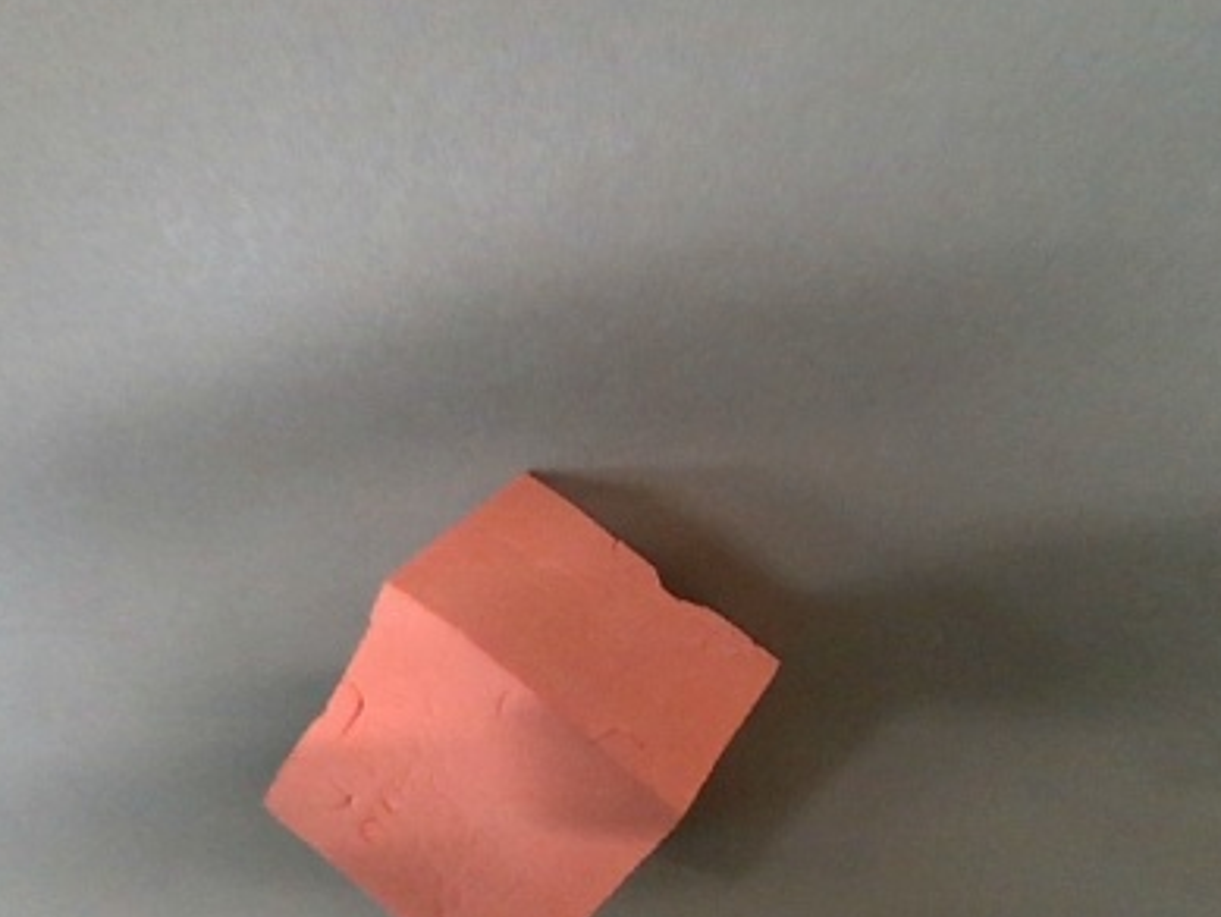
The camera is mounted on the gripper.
How broad is the block located at (535, 711)? Answer: approx. 5.5 cm
How much distance separates the camera from the block located at (535, 711)? Answer: approx. 18.4 cm
